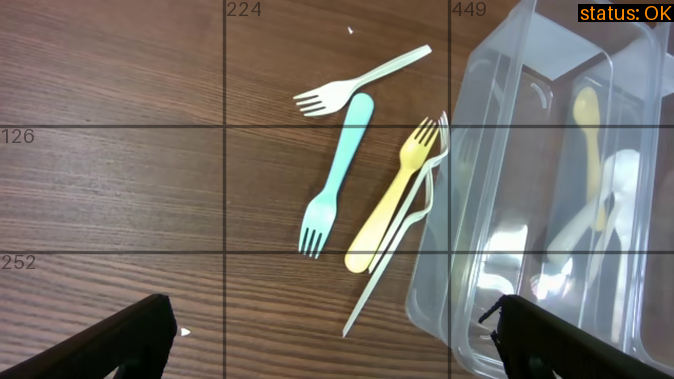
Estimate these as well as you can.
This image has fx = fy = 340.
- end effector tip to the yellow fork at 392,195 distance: 22.0 cm
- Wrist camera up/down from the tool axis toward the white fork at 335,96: Up
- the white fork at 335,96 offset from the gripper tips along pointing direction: 25.0 cm
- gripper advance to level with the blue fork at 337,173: 20.4 cm
